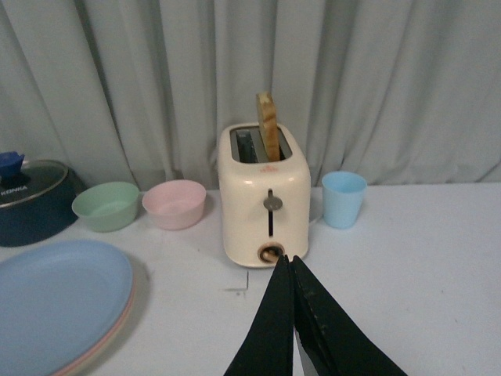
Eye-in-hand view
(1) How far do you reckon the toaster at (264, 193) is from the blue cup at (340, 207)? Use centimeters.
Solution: 18.5 centimetres
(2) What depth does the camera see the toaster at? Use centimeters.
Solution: 40.2 centimetres
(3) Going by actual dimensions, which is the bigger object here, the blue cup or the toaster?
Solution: The toaster
